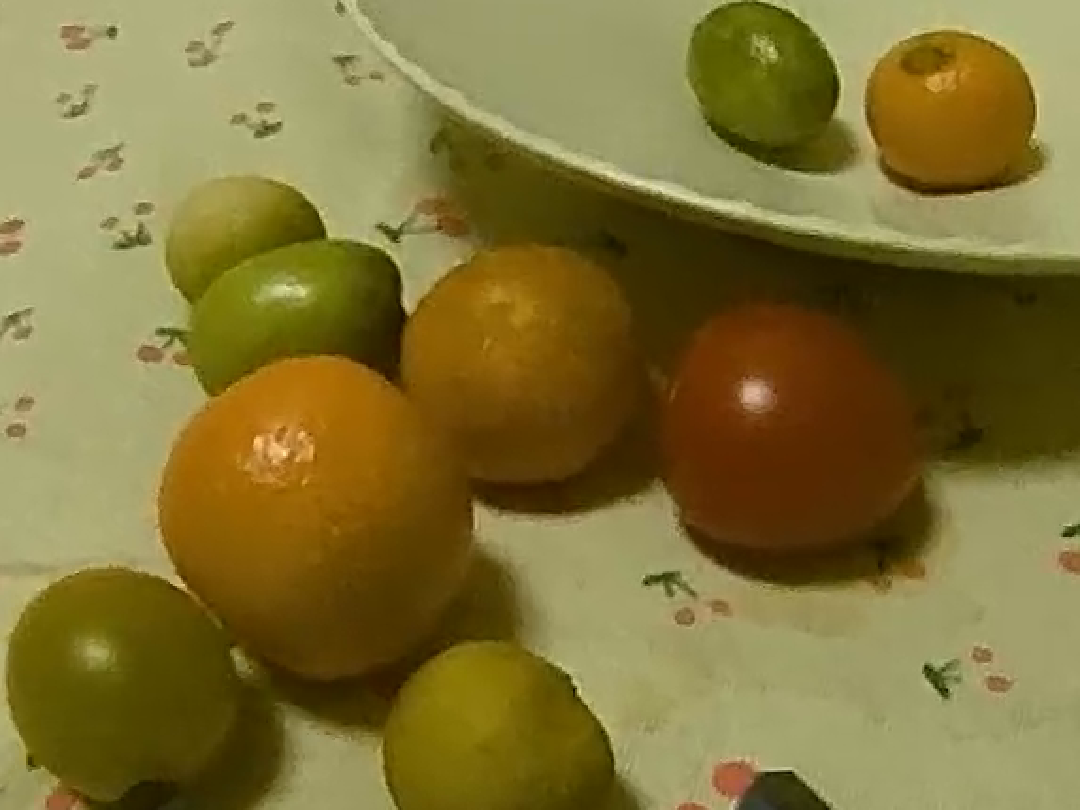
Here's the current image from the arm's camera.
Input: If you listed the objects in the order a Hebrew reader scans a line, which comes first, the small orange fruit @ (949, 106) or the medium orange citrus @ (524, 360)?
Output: the small orange fruit
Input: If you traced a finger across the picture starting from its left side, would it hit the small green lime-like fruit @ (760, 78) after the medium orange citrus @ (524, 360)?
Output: yes
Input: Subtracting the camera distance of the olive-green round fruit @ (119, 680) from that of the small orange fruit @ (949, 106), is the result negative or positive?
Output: positive
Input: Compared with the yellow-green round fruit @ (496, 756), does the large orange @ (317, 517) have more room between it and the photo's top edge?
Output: no
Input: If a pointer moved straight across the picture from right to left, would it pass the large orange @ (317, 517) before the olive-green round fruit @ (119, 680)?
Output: yes
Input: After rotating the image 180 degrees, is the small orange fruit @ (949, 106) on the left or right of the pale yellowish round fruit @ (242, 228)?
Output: left
